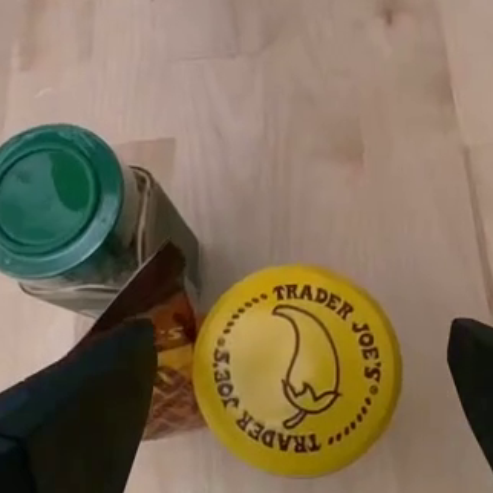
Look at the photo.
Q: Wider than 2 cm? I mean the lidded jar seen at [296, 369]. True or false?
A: True
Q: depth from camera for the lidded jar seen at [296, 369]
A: ~11.1 cm
